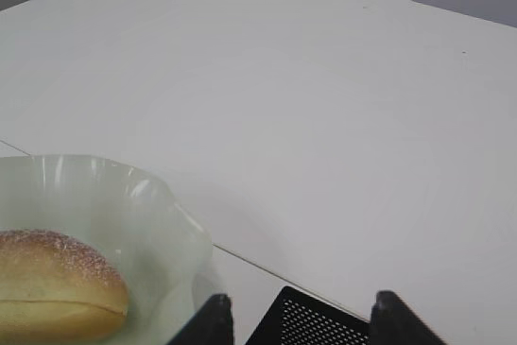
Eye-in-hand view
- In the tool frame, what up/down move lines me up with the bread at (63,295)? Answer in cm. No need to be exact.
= 7 down
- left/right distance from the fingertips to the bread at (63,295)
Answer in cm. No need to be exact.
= 12 to the left
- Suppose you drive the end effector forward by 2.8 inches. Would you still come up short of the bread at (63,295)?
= Yes
